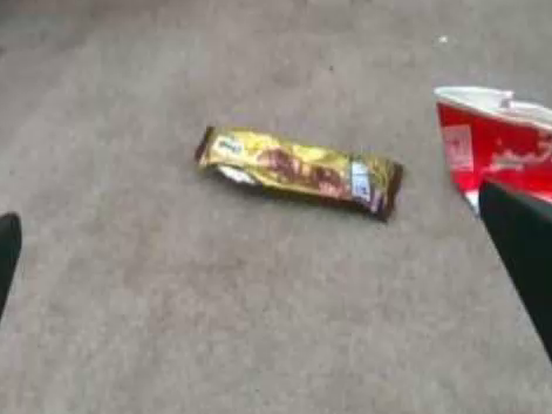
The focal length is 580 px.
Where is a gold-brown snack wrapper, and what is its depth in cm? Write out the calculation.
Location: (365, 182)
Edges: (201, 141), (396, 192)
Size in the image = √((396 − 201)² + (192 − 141)²) = 202 px
True size ≈ 20.2 cm
Depth = focal length × true size ÷ size in the image = 580 × 20.2 ÷ 202 = 58.0 cm
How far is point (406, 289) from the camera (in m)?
0.463
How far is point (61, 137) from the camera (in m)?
0.718
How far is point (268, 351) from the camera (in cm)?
43.8
